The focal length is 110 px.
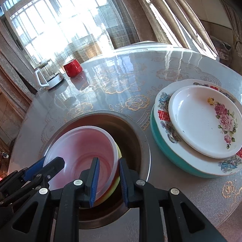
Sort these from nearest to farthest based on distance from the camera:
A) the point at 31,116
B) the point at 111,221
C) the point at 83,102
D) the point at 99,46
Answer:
1. the point at 111,221
2. the point at 83,102
3. the point at 31,116
4. the point at 99,46

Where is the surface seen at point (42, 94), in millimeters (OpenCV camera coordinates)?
(-461, -168, 558)

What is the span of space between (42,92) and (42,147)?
513mm

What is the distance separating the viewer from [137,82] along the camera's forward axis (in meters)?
0.320

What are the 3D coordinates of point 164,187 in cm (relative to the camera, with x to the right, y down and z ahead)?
(6.2, 8.8, 13.0)

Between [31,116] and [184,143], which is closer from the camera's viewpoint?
[184,143]

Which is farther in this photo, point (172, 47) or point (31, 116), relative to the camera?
point (172, 47)

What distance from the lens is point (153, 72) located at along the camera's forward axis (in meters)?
0.342

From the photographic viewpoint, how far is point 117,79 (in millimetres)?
367

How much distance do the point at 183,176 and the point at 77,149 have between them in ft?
0.539

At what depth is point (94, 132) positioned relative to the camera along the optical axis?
151mm

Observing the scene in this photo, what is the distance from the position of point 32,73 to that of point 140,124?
1.083m

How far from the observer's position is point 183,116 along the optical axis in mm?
171

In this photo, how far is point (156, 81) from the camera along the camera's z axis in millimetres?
301

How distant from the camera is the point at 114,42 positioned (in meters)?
0.926

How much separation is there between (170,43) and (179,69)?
691mm

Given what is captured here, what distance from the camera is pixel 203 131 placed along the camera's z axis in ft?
0.488
